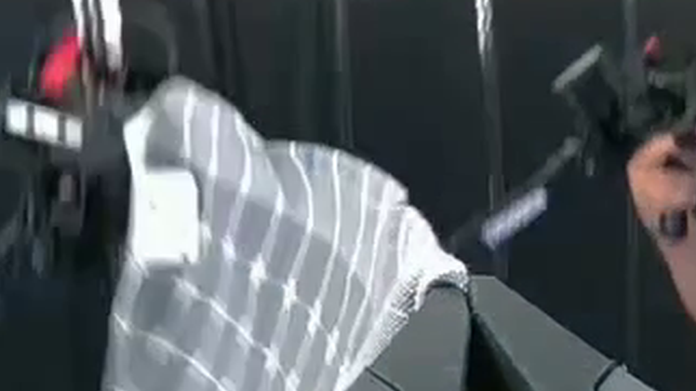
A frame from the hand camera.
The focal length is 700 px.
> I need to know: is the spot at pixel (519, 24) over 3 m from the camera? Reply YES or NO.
NO
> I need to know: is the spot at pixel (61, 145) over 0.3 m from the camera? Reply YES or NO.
YES
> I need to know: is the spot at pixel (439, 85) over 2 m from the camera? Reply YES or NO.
NO
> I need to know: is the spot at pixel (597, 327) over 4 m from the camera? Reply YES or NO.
NO
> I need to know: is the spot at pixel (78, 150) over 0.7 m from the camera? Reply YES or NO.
NO
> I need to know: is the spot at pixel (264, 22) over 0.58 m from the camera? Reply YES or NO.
YES
